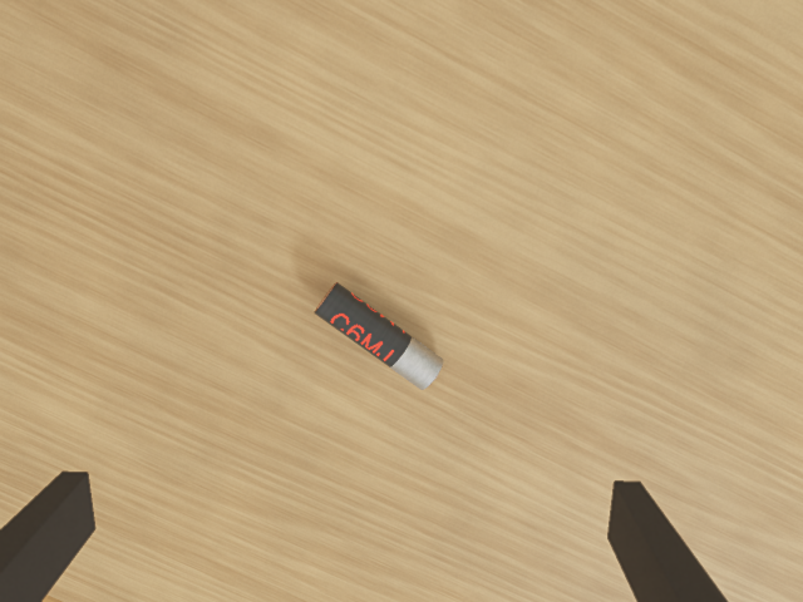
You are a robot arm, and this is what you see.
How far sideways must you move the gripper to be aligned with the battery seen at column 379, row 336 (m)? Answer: 0.001 m right
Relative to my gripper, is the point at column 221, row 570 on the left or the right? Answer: Left
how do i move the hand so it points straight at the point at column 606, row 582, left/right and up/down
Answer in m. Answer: 0.096 m right; 0.119 m down
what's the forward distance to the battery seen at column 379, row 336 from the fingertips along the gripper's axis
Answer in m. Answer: About 0.112 m
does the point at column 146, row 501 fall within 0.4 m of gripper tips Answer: Yes
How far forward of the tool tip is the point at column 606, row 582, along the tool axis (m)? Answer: About 0.124 m
